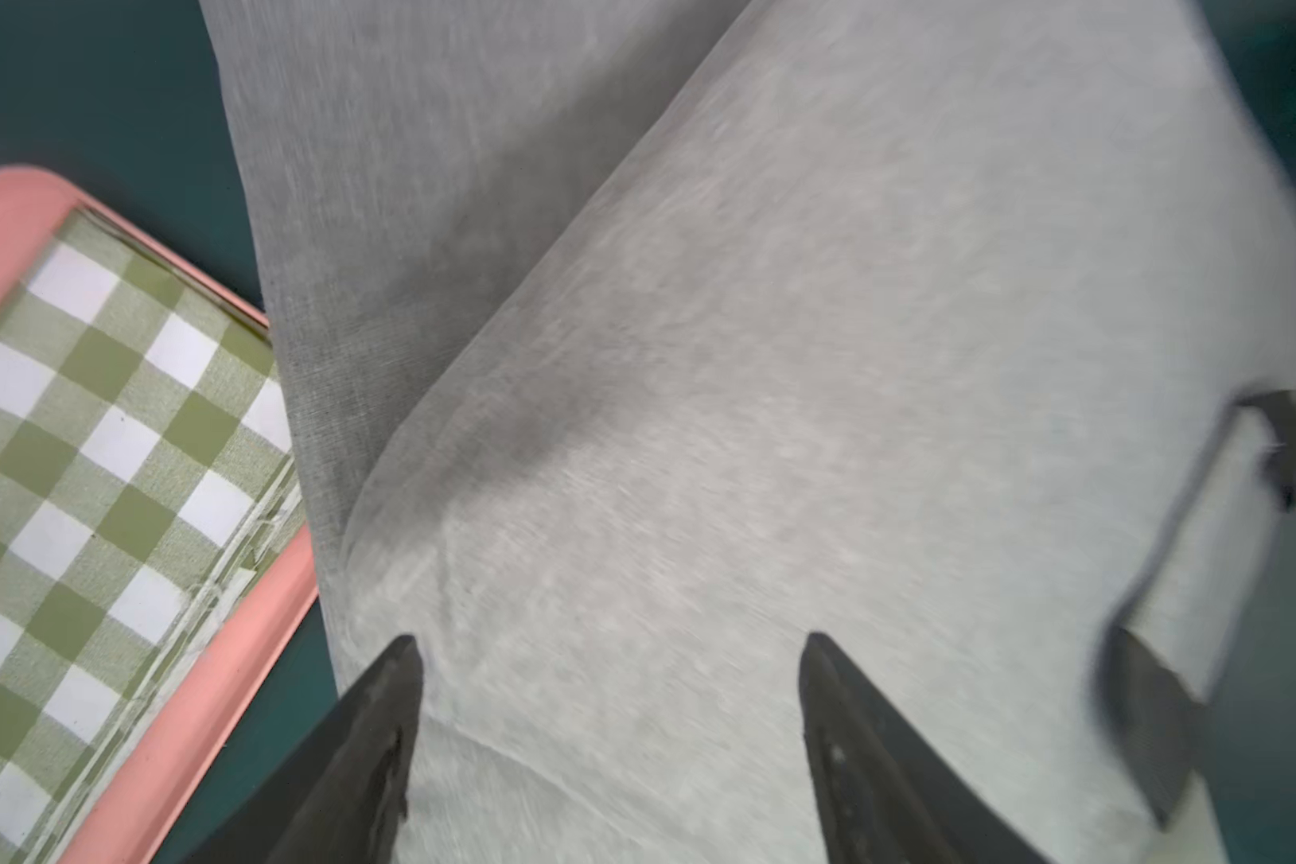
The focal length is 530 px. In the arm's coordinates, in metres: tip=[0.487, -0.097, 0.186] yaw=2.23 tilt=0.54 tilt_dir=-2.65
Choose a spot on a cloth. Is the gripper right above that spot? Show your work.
Cloth: at (79, 497)
Spot straight below the gripper: (595, 586)
Gap right in the picture ≈ -0.220 m
Gap up in the picture ≈ 0.010 m
Picture right, in the arm's axes = (cos(yaw), sin(yaw)) = (cos(2.23), sin(2.23)) = (-0.612, 0.790)
Picture up, in the arm's axes = (-sin(yaw), cos(yaw)) = (-0.790, -0.612)
Move = gap right × picture right + gap up × picture up = -0.220 × (-0.612, 0.790) + 0.010 × (-0.790, -0.612) = (0.127, -0.180) m
New position = tip + move = (0.487, -0.097) + (0.127, -0.180) = (0.614, -0.277) m
Length of the move = √(0.127² + (-0.180)²) = 0.220 m
Lined up (within 0.02 m)? 0.220 ≥ 0.02, so no
